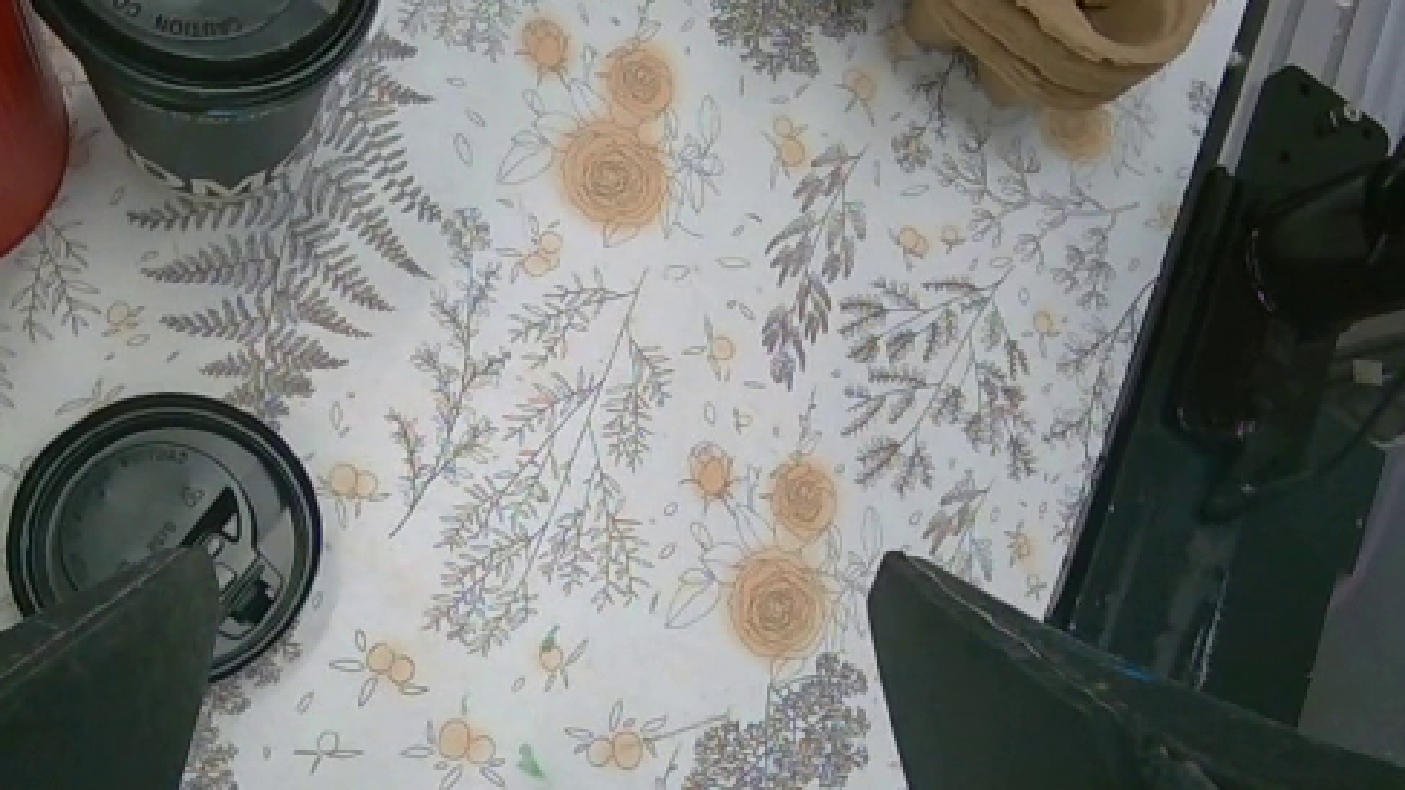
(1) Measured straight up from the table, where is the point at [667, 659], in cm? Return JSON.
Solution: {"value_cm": 0.0}
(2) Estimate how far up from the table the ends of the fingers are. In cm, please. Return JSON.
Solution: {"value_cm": 23.8}
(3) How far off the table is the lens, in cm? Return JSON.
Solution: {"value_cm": 38.3}
